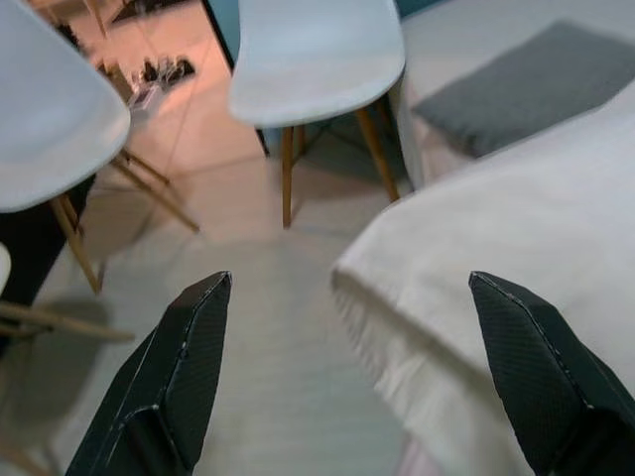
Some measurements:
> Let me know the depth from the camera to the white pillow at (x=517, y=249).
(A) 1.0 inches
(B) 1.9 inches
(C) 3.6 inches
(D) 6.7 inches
(D)
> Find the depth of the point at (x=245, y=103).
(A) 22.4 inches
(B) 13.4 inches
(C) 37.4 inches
(C)
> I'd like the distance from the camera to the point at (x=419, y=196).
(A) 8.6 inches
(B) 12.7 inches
(A)
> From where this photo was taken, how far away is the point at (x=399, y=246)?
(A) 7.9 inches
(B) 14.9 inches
(A)
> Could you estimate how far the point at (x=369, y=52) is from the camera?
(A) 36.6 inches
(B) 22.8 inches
(A)
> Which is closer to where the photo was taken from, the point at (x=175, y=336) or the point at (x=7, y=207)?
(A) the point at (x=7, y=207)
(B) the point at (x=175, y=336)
(B)
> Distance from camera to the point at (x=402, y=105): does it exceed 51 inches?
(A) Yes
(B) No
(B)
